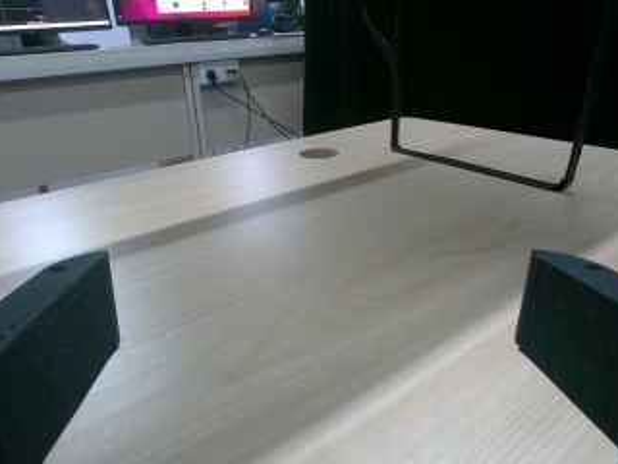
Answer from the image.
As for the surface at (342, 198) and the surface at (250, 302), the farther away is the surface at (342, 198).
The distance from the camera to the surface at (111, 29) is 171 cm.
The surface at (116, 439) appears at a camera distance of 16 cm.
